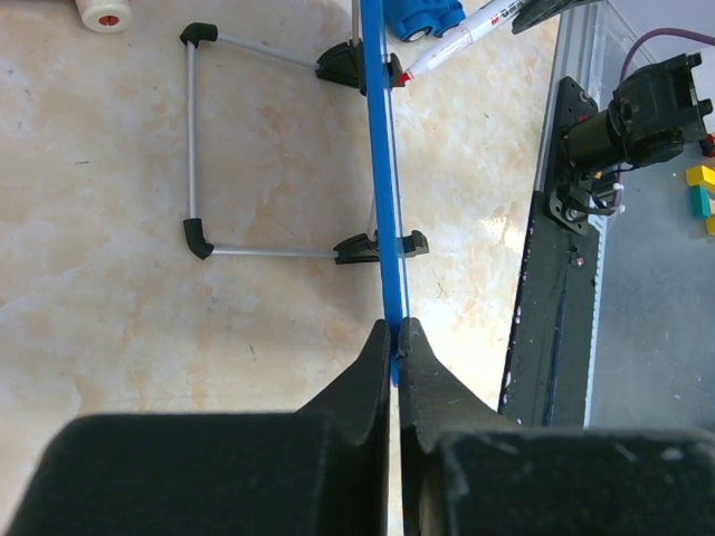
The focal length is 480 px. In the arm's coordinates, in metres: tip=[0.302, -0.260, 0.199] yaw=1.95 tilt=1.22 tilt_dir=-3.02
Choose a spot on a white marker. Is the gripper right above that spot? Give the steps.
White marker: pixel (460, 34)
Going straight down, the gripper lands at: (230, 365)
Offset right in the image: about 0.028 m
Offset up in the image: about 0.121 m
Image right, in the arm's axes = (cos(yaw), sin(yaw)) = (cos(1.95), sin(1.95)) = (-0.370, 0.929)
Image up, in the arm's axes = (-sin(yaw), cos(yaw)) = (-0.929, -0.370)
Move = offset right * image right + offset up * image up = 0.028 * (-0.370, 0.929) + 0.121 * (-0.929, -0.370) = (-0.123, -0.019) m
Target = tip + move = (0.302, -0.260) + (-0.123, -0.019) = (0.179, -0.279) m
Length of the move = sqrt((-0.123)^2 + (-0.019)^2) = 0.124 m
Lined up (within 0.02 m)? 0.124 >= 0.02, so no
